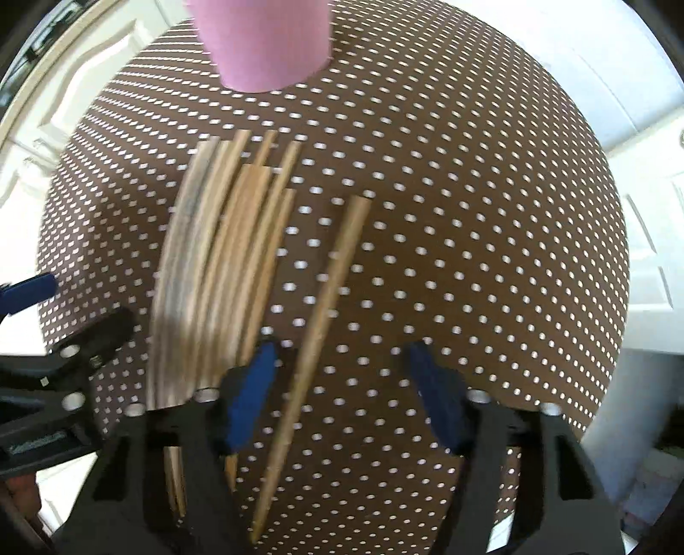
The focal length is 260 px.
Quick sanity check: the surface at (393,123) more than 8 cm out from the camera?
yes

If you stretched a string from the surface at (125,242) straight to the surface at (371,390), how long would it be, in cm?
about 13.1 cm

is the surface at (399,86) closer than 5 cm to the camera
no

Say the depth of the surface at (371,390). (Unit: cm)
about 9.5 cm

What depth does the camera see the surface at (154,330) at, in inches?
about 3.7 in

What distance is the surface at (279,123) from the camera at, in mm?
about 101 mm

